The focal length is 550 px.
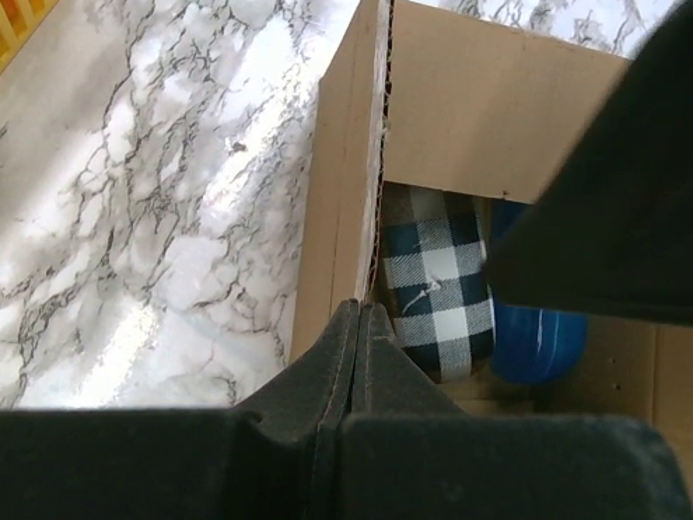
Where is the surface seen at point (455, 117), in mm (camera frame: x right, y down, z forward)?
(49, -64, 240)

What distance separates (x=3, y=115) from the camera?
29.3 centimetres

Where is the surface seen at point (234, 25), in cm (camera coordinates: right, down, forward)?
(-6.6, -13.8, 32.4)

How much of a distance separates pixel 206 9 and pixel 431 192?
0.170 meters

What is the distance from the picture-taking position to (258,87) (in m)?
0.325

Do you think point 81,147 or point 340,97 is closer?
point 340,97

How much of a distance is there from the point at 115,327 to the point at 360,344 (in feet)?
0.740

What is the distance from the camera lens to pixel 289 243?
32.3cm

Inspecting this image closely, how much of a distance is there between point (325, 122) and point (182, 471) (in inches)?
10.69

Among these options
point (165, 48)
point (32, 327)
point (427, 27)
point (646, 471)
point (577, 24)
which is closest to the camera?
point (646, 471)

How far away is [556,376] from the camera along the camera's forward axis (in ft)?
1.008

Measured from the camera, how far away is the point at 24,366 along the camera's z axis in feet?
0.943

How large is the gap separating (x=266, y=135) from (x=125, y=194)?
0.276 feet

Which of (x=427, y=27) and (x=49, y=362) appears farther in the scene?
(x=49, y=362)

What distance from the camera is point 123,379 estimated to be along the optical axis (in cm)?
29.8

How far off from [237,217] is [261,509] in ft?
0.918

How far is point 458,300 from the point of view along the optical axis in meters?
0.298

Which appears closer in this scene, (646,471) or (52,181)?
(646,471)

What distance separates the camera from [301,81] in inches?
13.03

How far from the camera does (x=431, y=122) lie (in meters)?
0.239

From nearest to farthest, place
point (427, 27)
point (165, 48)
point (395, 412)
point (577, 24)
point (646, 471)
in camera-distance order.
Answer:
1. point (646, 471)
2. point (395, 412)
3. point (427, 27)
4. point (165, 48)
5. point (577, 24)

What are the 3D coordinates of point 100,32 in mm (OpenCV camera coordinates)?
(-135, -125, 306)

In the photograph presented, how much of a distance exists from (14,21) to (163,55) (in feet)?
0.235
